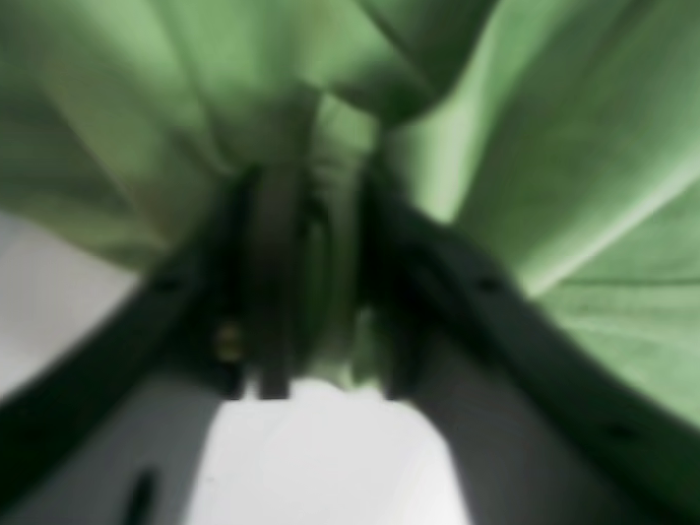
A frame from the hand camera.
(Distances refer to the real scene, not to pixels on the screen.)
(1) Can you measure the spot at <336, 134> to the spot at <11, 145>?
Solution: Looks like 2.9 inches.
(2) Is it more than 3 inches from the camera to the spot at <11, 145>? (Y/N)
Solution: Y
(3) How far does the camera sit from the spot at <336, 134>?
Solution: I'd say 4.4 inches.
